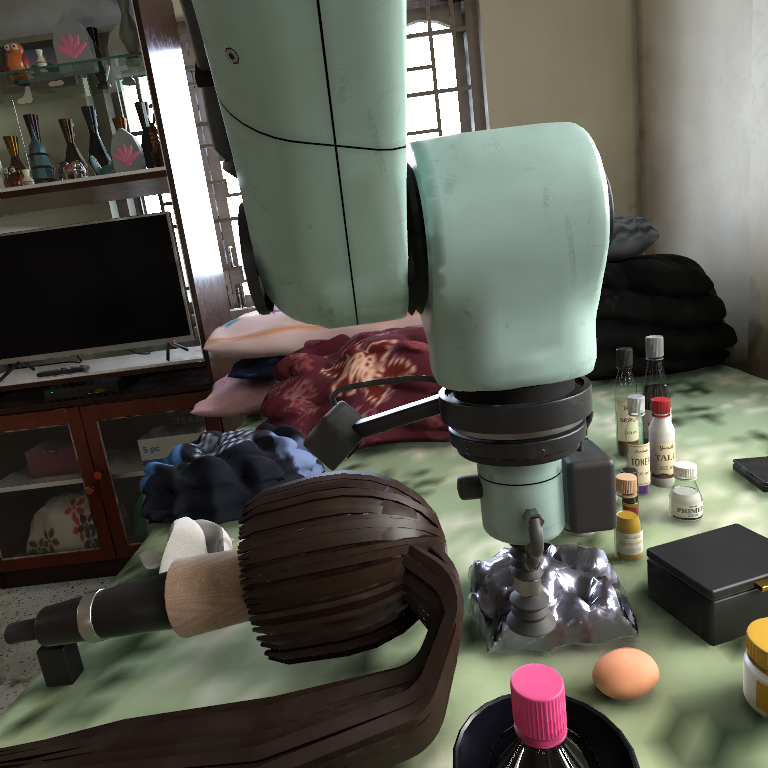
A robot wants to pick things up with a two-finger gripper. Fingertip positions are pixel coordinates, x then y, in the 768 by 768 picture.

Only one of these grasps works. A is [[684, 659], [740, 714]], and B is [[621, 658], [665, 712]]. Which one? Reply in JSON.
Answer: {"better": "B", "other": "misses"}

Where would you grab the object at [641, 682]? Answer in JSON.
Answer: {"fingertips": [[583, 673], [671, 702]]}

